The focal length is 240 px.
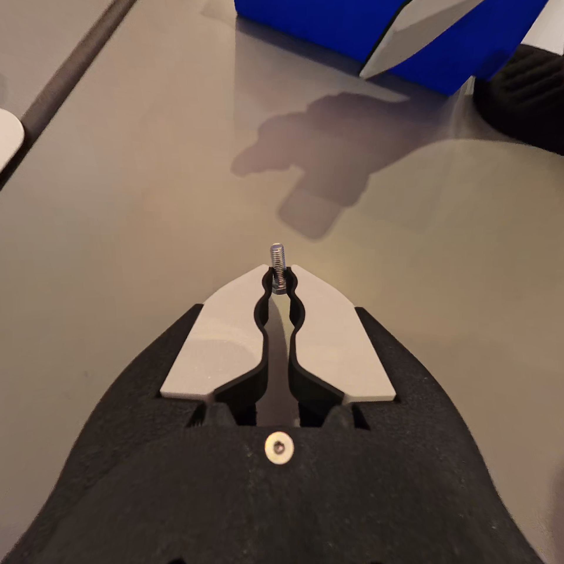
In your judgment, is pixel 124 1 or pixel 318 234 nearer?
pixel 318 234

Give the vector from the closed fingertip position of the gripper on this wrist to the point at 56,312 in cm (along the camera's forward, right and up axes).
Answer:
(3.3, -16.8, -3.1)

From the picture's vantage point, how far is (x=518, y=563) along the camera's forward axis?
1.54 inches

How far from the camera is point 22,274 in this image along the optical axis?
182mm

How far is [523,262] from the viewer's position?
22.9 centimetres

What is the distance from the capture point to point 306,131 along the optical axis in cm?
24.1

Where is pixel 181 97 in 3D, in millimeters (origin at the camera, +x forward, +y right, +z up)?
(236, -100, 184)

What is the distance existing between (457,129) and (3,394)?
0.467m

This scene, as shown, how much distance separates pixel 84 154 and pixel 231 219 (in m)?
0.143

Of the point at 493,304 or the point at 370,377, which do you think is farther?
the point at 493,304

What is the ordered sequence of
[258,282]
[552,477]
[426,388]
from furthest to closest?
[552,477], [258,282], [426,388]

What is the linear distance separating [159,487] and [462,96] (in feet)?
1.358

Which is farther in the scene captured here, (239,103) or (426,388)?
(239,103)

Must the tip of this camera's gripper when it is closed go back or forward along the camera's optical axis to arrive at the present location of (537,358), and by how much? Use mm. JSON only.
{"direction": "forward", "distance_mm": 61}

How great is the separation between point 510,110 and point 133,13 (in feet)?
1.365

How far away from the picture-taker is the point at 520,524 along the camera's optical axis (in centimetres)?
17.3

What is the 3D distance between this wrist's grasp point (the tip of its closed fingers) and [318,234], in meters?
0.086

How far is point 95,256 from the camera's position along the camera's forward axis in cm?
19.1

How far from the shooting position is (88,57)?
9.27 inches

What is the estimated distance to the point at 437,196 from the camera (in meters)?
0.238

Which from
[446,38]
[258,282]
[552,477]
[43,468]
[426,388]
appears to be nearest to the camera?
[426,388]

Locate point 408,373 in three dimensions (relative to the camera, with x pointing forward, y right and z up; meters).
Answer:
(0.070, 0.037, -0.027)

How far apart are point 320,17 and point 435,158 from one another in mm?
188

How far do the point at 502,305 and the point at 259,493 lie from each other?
26.8 centimetres

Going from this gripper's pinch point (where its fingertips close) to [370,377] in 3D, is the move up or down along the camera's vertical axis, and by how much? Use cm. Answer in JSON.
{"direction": "down", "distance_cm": 3.5}

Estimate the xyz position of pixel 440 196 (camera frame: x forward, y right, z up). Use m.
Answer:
(0.238, 0.159, 0.086)

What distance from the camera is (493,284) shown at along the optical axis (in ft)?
0.721
